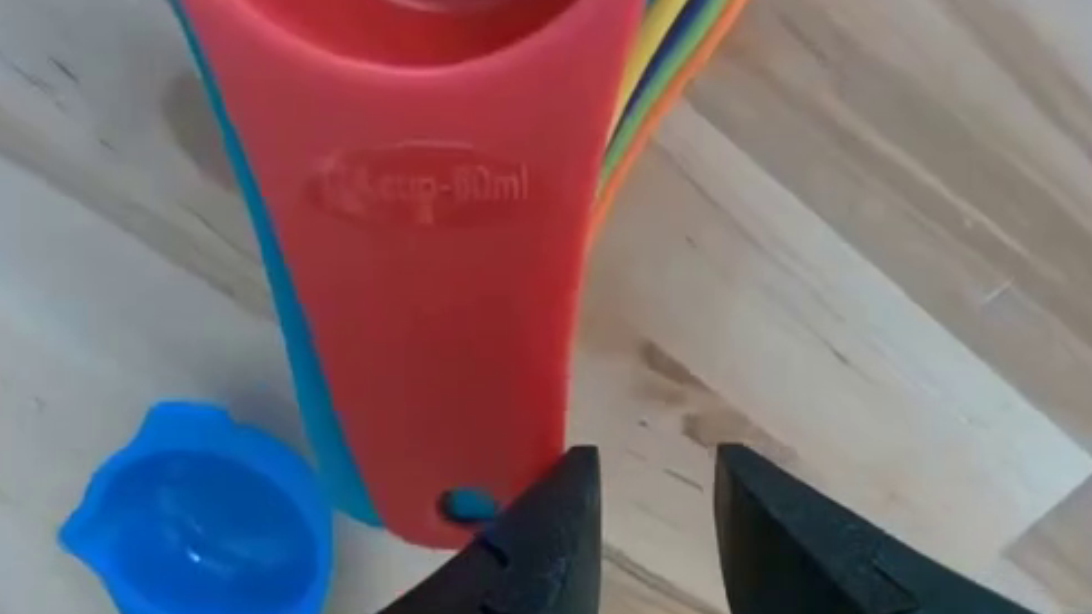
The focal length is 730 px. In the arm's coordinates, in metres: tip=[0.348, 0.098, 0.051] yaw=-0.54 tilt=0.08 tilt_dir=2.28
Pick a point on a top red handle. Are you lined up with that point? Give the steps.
Top red handle: pixel (454, 494)
Going straight down, the gripper lands at: (663, 345)
Gap right in the picture ~ -0.032 m
Gap up in the picture ~ -0.004 m
Picture right, in the arm's axes = (cos(yaw), sin(yaw)) = (cos(-0.54), sin(-0.54)) = (0.858, -0.514)
Picture up, in the arm's axes = (-sin(yaw), cos(yaw)) = (0.514, 0.858)
Move = gap right * picture right + gap up * picture up = -0.032 * (0.858, -0.514) + (-0.004) * (0.514, 0.858) = (-0.030, 0.013) m
Target = tip + move = (0.348, 0.098) + (-0.030, 0.013) = (0.318, 0.111) m
Distance to move = sqrt((-0.030)**2 + 0.013**2) = 0.033 m
Lined up (within 0.02 m)? 0.033 >= 0.02, so no
